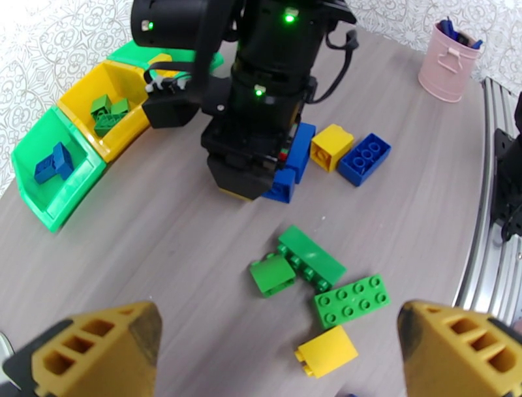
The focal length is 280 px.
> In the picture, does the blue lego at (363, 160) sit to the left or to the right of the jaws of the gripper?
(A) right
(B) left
(A)
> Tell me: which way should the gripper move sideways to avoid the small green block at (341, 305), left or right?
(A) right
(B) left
(B)
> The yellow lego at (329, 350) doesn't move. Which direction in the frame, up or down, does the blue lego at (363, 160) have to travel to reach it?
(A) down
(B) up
(A)
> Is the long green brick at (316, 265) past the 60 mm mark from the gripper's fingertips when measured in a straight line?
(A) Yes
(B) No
(A)
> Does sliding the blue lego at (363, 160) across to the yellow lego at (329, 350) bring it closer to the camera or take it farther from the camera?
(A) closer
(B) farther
(A)
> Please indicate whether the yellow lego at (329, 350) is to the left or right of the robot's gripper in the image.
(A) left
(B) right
(B)
